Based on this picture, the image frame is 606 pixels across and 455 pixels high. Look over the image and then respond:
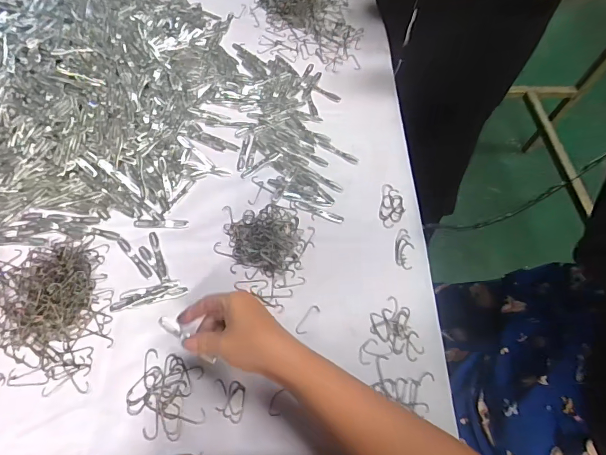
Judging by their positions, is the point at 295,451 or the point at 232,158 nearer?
the point at 295,451

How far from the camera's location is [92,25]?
1.988ft

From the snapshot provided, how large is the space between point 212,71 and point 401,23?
1.140 ft

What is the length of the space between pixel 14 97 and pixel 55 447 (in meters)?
0.45

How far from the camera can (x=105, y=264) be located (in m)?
0.50

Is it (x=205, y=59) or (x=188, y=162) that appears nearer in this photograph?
(x=188, y=162)

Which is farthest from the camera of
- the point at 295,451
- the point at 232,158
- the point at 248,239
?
the point at 232,158

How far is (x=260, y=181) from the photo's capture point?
582 millimetres

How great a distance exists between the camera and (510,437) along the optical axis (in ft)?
1.72

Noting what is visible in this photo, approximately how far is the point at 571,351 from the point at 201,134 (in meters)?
0.57

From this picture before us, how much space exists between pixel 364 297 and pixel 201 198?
0.26 meters

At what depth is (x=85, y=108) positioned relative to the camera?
0.55m

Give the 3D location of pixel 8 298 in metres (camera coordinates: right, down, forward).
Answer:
(-0.344, 0.083, 0.461)

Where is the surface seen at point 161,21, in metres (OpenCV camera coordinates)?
(-0.245, -0.357, 0.681)

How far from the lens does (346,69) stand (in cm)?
71.5

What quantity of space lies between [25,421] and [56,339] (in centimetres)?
8.2

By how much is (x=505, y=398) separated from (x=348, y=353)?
0.22 m

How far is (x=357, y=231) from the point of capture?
55.2 cm

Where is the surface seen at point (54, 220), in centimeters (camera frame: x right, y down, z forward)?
(-32.5, -0.9, 51.6)

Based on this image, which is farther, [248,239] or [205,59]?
[205,59]

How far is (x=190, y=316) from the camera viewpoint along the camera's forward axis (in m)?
0.42

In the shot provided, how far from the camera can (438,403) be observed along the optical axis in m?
0.45

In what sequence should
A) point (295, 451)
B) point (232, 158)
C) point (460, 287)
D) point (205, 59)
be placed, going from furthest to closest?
point (460, 287)
point (205, 59)
point (232, 158)
point (295, 451)
